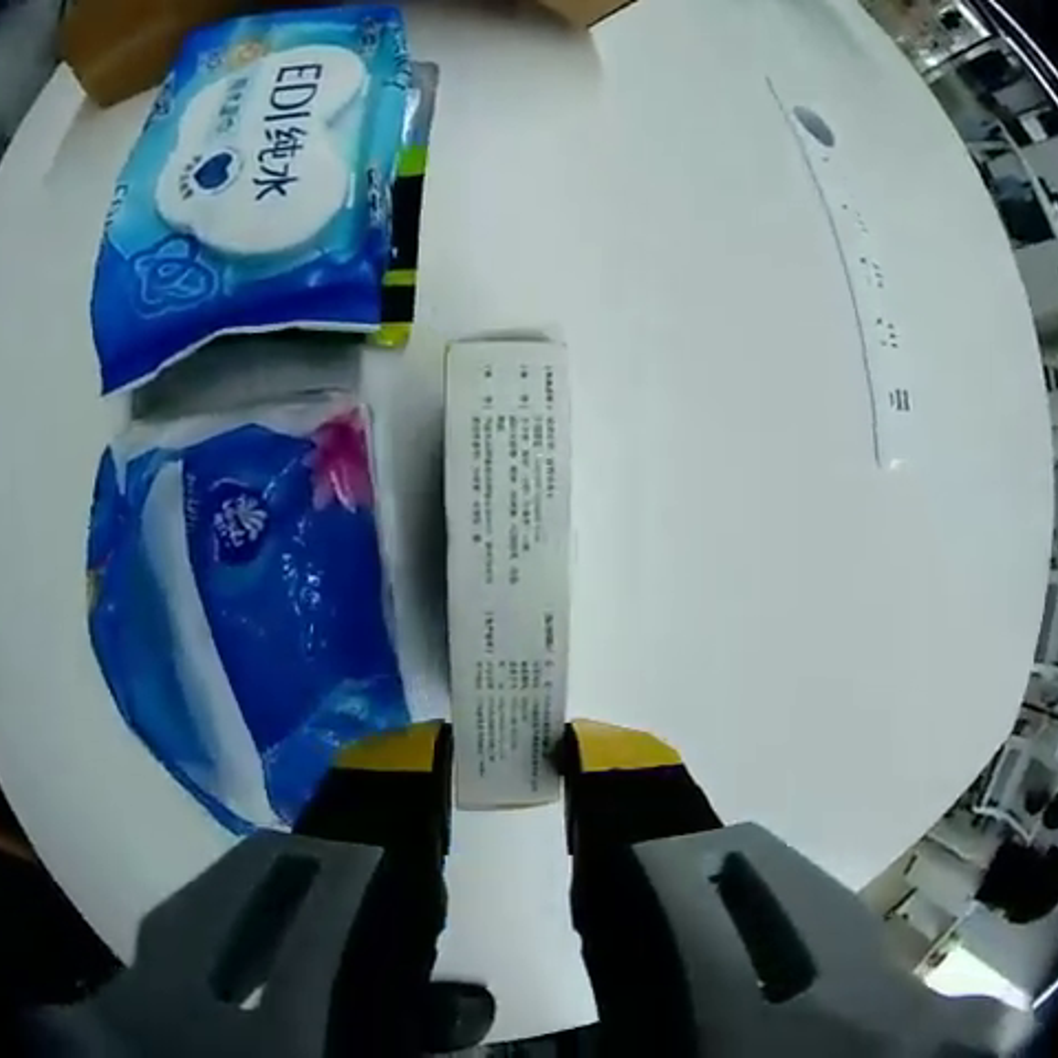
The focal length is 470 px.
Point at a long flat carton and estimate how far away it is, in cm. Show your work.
Location: (510, 563)
Endpoints: (448, 574), (567, 574)
Apparent size = 567 - 448 = 119 px
Physical size ~ 2.6 cm
Depth = focal length * physical size / apparent size = 470 * 2.6 / 119 = 10.3 cm
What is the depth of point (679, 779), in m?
0.078
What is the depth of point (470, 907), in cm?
17.5
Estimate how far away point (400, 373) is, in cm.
15.4
